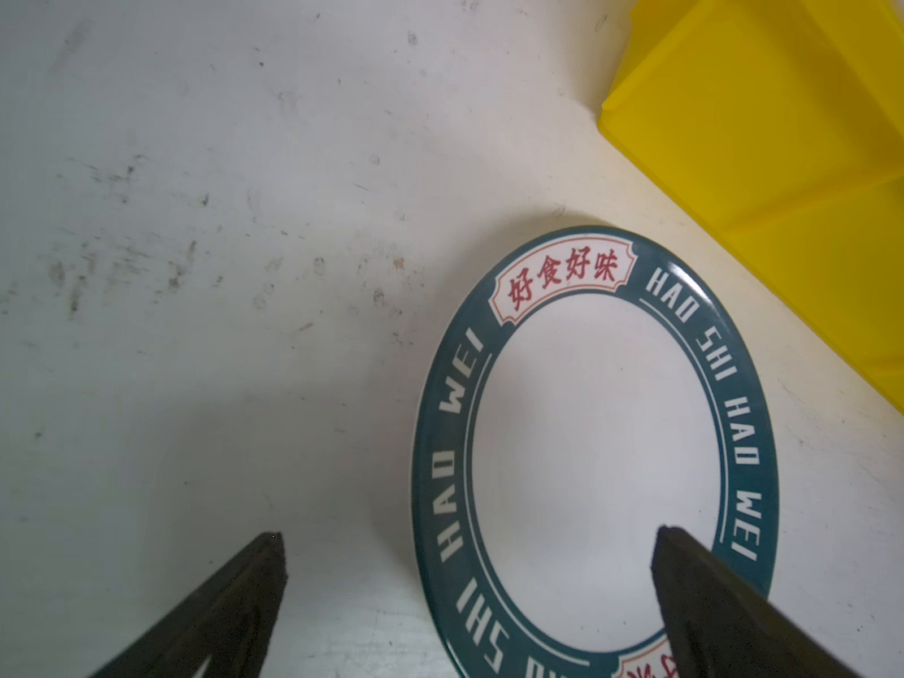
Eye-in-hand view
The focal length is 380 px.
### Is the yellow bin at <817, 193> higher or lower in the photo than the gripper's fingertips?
The yellow bin at <817, 193> is higher in the photo.

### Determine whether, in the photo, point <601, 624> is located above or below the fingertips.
Point <601, 624> appears below the fingertips in the photo.

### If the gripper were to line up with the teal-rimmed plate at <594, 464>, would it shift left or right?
Right.

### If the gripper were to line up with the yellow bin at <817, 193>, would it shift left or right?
Right.

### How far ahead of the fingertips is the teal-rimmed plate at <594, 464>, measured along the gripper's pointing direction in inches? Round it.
2 in or so.

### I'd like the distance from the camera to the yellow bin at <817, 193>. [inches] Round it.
Depth: 7 in.

